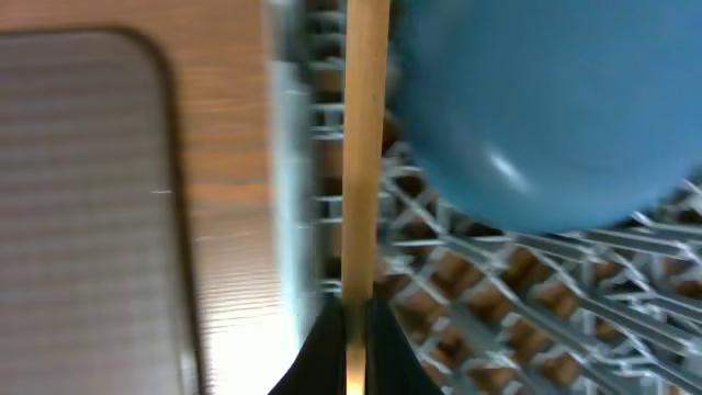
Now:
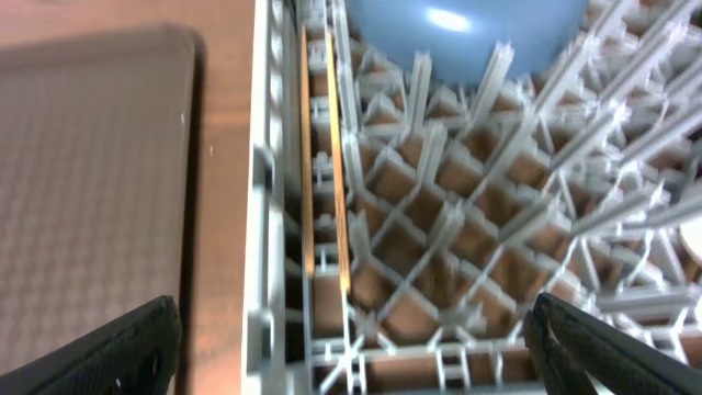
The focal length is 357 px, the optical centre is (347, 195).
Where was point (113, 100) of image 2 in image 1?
[56, 155]
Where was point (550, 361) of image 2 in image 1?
on the gripper
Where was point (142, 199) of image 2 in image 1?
[129, 301]
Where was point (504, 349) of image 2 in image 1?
out of view
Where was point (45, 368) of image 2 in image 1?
on the gripper
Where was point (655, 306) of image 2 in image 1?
out of view
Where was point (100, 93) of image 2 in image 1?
[33, 143]
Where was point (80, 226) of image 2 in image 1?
[60, 331]
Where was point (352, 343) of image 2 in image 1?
out of view
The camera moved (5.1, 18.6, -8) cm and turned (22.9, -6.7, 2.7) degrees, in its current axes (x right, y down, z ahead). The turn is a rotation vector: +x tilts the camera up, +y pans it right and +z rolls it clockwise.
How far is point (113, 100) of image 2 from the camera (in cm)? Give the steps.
Same point in image 1: (56, 155)
Lens distortion: small
Without the rotation = (56, 155) rotated by (-22.9, 6.7, -2.7) degrees = (111, 311)
Shift in y = 311 - 100 = 211 px
Pixels from centre = 311 - 195 = 116 px
Depth = (focal length · move down - pixels from centre · move ahead) / shift = (357 · 18.6 - 116 · (-8)) / 211 = (6640.2 - (-928)) / 211 = 7568.2 / 211 = 35.9 cm
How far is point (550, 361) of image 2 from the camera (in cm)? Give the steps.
Same point in image 1: it moves with the camera, so can't triangulate
Depth by eye ≈ 8.6 cm
